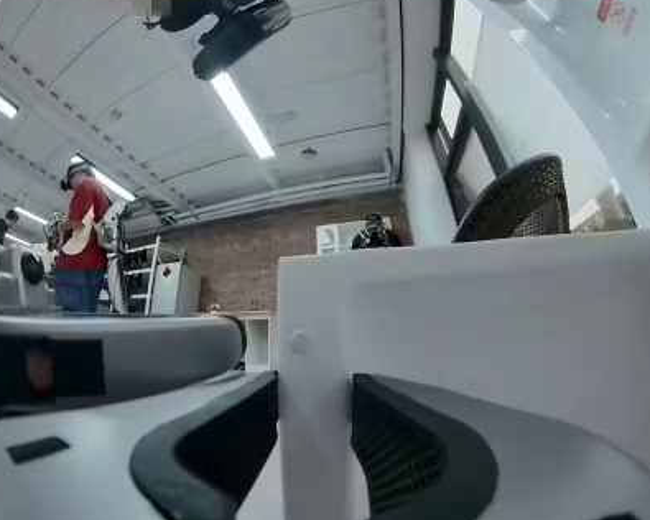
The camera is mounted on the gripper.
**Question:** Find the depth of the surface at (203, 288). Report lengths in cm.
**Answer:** 381.1 centimeters from the camera.

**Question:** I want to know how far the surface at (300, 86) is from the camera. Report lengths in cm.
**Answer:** About 228.7 centimeters from the camera.

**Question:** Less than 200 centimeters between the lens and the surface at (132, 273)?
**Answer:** no

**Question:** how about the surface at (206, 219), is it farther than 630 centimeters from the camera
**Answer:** no

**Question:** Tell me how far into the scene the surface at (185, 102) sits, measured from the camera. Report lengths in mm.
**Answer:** Around 2306 millimeters.

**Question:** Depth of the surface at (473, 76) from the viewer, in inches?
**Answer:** It's roughly 53.3 inches from the lens.

